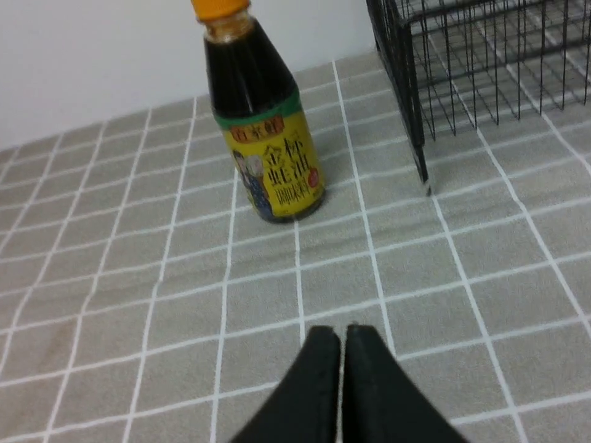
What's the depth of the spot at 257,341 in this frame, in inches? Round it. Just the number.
12
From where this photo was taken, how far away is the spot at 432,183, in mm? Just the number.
379
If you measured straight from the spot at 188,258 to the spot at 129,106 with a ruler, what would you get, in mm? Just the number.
266
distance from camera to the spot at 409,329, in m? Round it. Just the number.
0.29
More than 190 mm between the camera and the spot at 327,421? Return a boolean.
false
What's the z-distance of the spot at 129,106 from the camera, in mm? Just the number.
591
